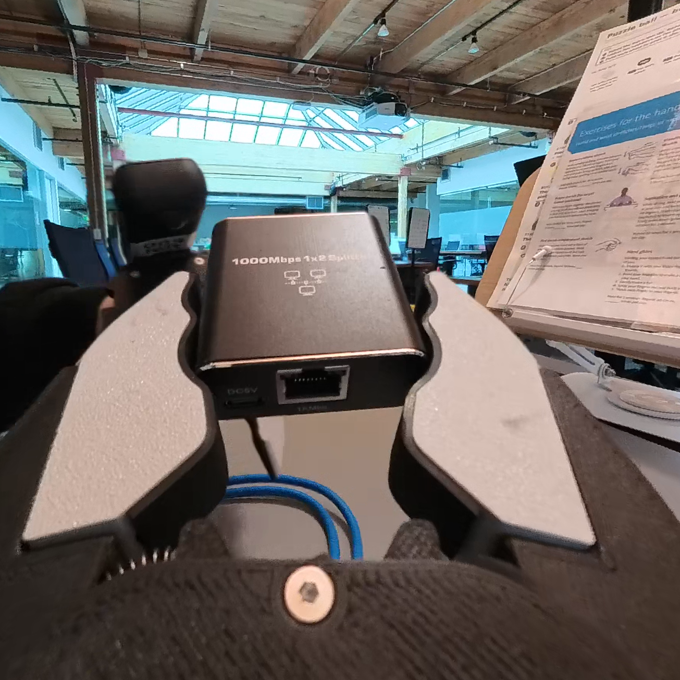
Q: Which is at less depth: the point at <229, 315> or the point at <601, 325>?
A: point at <229, 315>
Q: distance camera the point at <413, 214>
Measure in inches.
A: 132.5
Q: Between the point at <229, 315> and the point at <471, 474>, how far is it (inches)?
A: 2.5
Q: What is the depth separation between the point at <471, 474> and the point at <235, 432>, the farther of the two (inches)?
A: 13.5
Q: I need to know if the point at <646, 32> is closer than 10 in to the camera.
A: no
Q: What's the distance from my viewpoint to the point at <614, 425> (inches)?
A: 18.4
